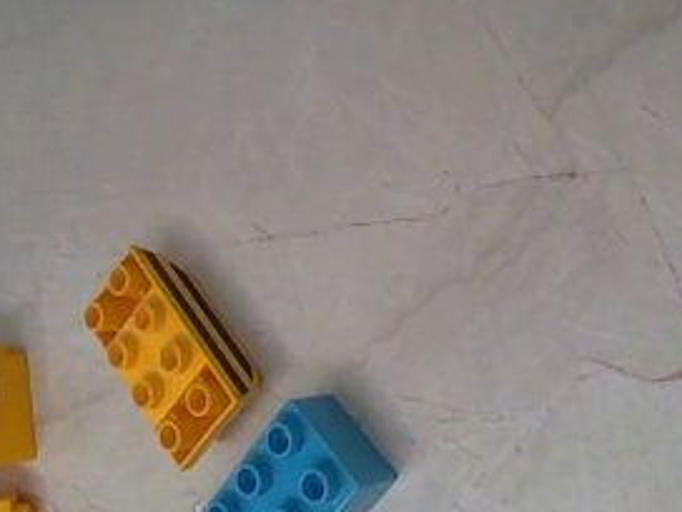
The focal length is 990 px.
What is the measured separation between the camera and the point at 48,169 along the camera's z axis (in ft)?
1.172

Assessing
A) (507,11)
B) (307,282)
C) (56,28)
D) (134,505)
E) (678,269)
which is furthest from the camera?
(56,28)

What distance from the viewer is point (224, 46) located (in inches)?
12.18

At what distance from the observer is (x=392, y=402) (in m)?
0.267

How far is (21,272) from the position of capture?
364 millimetres

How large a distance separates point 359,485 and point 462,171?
0.085 metres

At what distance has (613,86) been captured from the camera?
0.772 ft

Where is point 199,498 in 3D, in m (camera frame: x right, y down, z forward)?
(-0.044, 0.076, 0.307)

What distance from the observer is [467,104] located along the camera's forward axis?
0.258m

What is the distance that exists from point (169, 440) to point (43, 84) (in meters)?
0.149

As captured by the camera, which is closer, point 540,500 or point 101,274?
point 540,500

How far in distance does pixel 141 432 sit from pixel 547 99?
0.561ft

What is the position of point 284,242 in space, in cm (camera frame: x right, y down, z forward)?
(-1.7, -0.4, 29.2)

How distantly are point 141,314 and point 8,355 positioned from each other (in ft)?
0.282

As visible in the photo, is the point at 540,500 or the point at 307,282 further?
the point at 307,282

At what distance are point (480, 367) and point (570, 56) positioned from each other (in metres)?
0.081

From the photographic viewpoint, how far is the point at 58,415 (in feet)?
1.142

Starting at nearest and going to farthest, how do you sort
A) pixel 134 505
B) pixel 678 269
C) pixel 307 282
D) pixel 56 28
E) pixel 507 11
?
pixel 678 269 < pixel 507 11 < pixel 307 282 < pixel 134 505 < pixel 56 28

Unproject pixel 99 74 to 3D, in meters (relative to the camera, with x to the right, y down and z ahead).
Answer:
(-0.084, -0.063, 0.343)

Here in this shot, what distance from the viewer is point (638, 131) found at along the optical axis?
23.1cm

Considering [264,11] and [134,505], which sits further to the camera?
[134,505]

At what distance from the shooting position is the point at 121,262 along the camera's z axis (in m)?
0.333

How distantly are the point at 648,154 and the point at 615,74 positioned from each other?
21 mm
